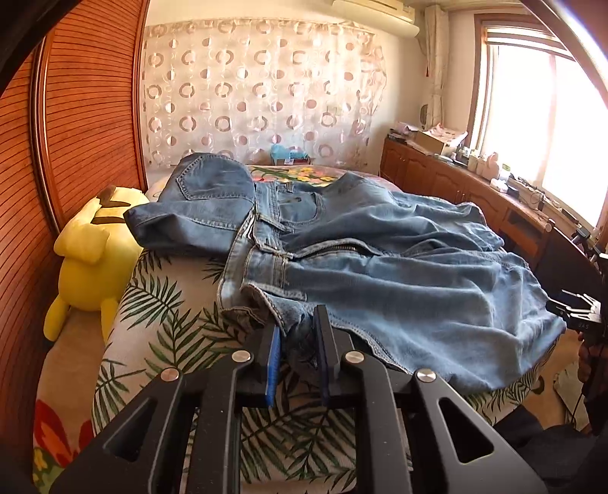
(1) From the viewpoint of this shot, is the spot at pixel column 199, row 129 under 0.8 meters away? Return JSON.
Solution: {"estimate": false}
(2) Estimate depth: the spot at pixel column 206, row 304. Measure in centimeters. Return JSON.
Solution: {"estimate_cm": 22.0}
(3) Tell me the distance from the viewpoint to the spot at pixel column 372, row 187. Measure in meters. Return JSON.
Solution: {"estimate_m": 0.396}
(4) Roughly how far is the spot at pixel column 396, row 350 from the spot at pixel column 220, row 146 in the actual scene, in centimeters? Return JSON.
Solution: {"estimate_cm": 210.0}
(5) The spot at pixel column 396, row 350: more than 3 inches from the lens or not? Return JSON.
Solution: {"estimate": true}
